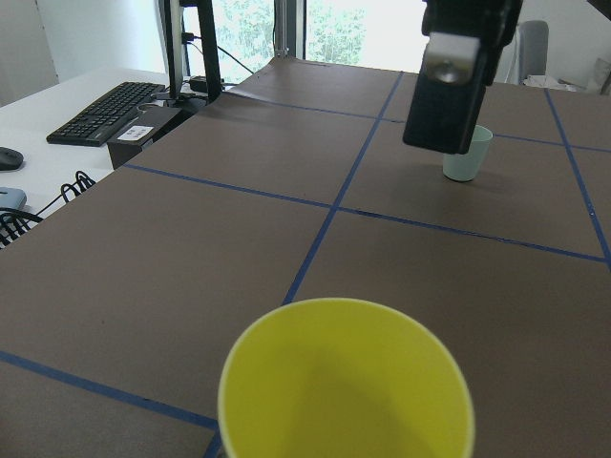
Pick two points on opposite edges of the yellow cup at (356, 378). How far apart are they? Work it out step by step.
True span ≈ 7.7 cm
Edge pixels: (221, 378), (463, 378)
Apparent span = 463 − 221 = 242 px
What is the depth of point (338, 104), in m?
1.081
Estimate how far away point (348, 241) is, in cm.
63.4
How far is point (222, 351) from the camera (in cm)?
47.2
